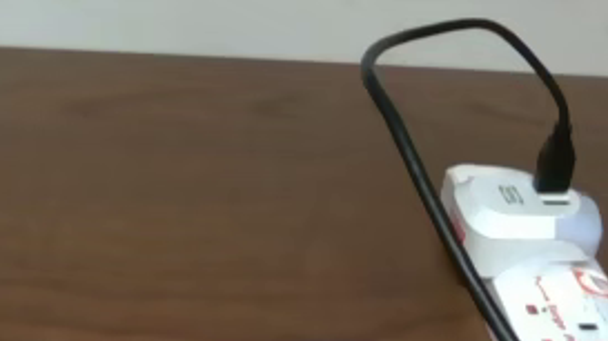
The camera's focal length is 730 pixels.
(1) I need to know which is nearer the camera, the spot at pixel (50, 326) or the spot at pixel (324, 246).
Solution: The spot at pixel (50, 326).
(2) For this image, determine the depth of the spot at pixel (208, 157).
Solution: About 47.6 cm.
(3) For the spot at pixel (25, 96) and the spot at pixel (433, 221), whose distance to the camera is larger?
Solution: The spot at pixel (25, 96).
(4) Find the depth of the spot at pixel (582, 179).
Solution: About 47.7 cm.
